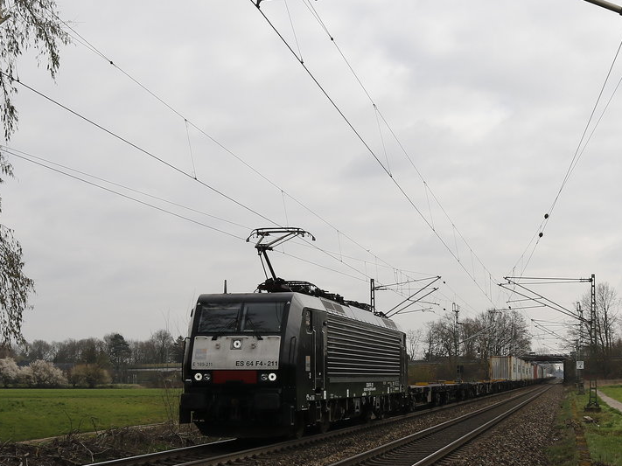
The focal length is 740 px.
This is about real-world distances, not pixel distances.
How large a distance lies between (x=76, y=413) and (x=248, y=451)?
19311 mm

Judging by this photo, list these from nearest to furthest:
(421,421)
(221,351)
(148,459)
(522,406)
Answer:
1. (148,459)
2. (221,351)
3. (421,421)
4. (522,406)

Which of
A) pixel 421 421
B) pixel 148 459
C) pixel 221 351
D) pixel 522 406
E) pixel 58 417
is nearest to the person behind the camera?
pixel 148 459

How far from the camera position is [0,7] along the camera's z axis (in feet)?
44.1

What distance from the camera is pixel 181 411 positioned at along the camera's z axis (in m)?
14.9

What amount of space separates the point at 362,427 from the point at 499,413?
10785 millimetres

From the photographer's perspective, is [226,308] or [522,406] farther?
[522,406]

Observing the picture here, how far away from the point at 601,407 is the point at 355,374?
1859cm

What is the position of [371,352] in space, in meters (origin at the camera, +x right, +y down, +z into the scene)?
(1.76, 3.48, 21.30)

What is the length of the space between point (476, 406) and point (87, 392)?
33.3m

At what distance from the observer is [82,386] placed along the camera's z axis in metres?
73.0

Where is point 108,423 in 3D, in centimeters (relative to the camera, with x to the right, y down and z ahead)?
(-646, 616, 2442)

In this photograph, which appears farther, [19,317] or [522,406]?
[522,406]

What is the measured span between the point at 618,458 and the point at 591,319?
20961 millimetres

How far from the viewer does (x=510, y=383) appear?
61.3m

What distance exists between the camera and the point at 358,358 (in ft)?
64.8

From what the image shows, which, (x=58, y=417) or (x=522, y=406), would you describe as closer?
(x=58, y=417)

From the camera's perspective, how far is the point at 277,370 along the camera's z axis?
14655 mm

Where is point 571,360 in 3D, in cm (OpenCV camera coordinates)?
(2693, 1320, 7393)

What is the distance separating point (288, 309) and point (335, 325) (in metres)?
2.87

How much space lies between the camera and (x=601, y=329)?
68.4m

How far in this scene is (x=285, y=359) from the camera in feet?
48.3

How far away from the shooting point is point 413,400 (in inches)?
1174
